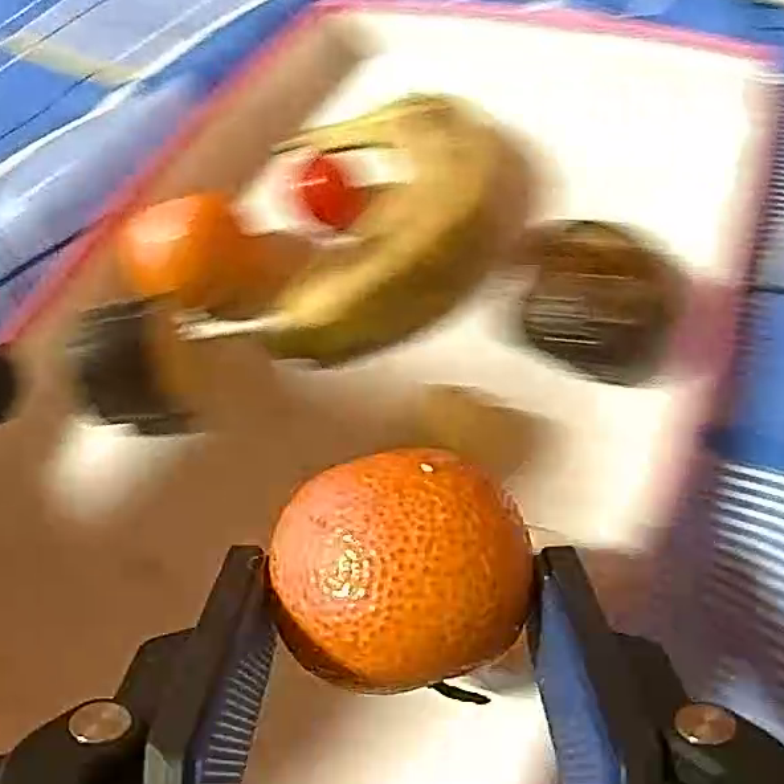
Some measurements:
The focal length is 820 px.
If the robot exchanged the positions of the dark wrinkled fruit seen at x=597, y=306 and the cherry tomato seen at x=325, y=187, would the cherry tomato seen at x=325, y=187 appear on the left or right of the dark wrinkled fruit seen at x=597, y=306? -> Right.
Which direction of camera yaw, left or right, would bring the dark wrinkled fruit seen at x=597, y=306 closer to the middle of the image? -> Right.
